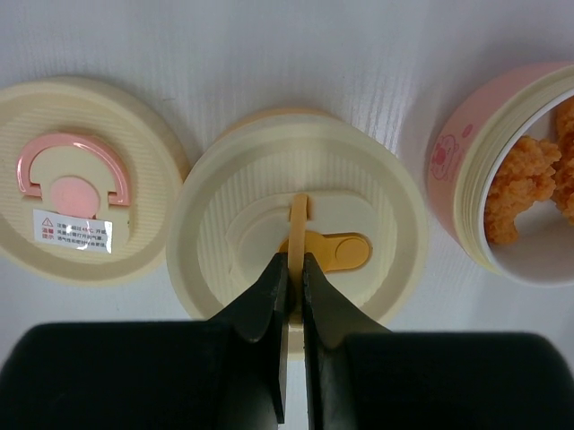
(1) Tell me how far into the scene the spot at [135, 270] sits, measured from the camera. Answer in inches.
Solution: 8.0 inches.
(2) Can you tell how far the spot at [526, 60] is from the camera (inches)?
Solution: 7.4 inches.
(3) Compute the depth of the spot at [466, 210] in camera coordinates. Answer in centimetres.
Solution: 17.1 centimetres.
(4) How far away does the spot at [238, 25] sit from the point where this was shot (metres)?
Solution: 0.170 metres.
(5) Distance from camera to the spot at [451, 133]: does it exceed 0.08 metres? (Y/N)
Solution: Y.
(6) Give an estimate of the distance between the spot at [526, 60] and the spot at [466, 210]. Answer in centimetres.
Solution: 9.4 centimetres.
